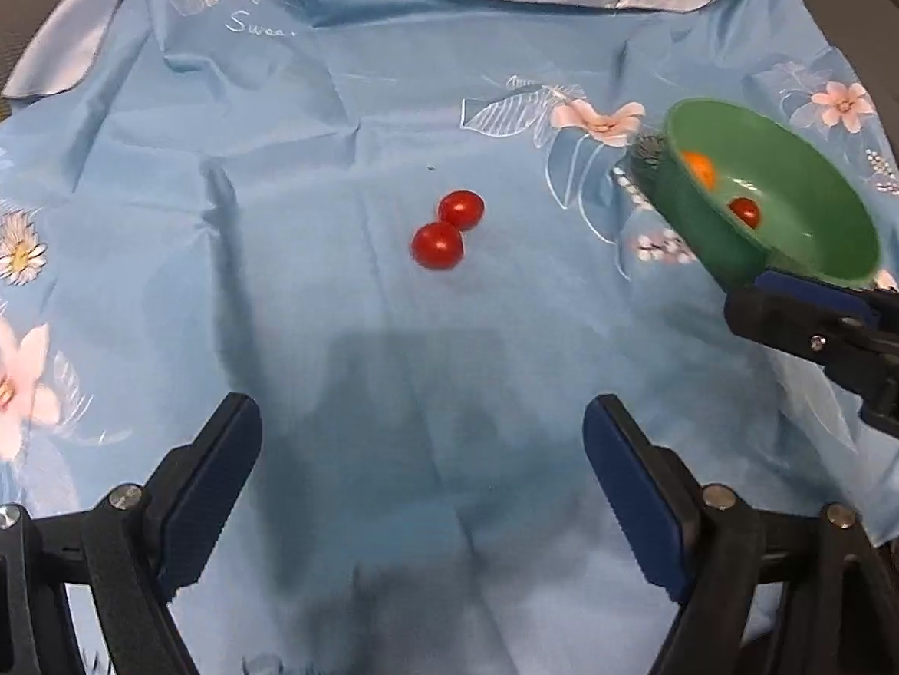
Q: How much jaw opening does the red tomato at (436, 246) require? Use inches.
A: 1.2
Q: Can you tell how far the green bowl is from the camera? Use inches.
A: 12.3
Q: Depth estimate for the red tomato at (436, 246), please. Use inches.
A: 10.8
Q: If you stretched a string from the red tomato at (436, 246) straight to the green bowl at (816, 228), how long would it be? Use inches.
A: 13.5
